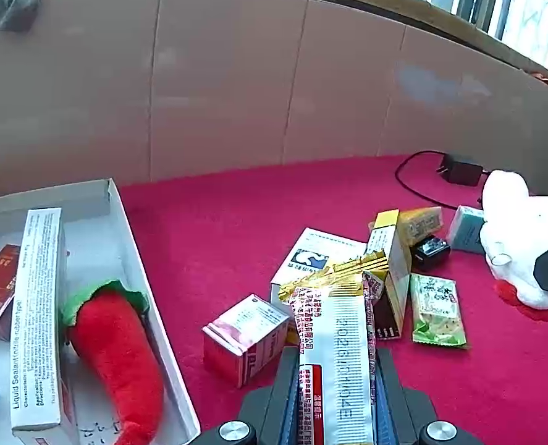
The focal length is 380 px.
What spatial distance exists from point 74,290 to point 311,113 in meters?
0.41

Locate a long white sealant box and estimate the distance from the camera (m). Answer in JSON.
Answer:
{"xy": [39, 330], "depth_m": 0.175}

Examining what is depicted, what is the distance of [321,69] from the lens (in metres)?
0.53

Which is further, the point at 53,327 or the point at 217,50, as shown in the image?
the point at 217,50

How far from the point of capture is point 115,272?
12.06 inches

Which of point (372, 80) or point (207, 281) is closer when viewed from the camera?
point (207, 281)

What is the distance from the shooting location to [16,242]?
321 mm

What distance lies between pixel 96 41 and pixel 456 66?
2.093 ft

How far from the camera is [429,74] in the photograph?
2.079 ft

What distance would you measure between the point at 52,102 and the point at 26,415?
34.6cm

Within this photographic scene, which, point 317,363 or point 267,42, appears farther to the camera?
point 267,42

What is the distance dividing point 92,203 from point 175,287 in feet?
0.49

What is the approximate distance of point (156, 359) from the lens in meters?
0.21

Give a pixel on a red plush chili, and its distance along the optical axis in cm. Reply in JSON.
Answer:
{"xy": [120, 355], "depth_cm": 19.0}

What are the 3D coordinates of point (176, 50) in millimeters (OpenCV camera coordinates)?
(-121, -205, 415)

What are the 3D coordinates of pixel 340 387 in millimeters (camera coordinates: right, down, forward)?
(17, 44, 95)

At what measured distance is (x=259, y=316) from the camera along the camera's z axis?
9.37 inches

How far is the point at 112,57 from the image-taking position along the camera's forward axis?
0.38 metres

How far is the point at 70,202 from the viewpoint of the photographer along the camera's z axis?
14.19 inches
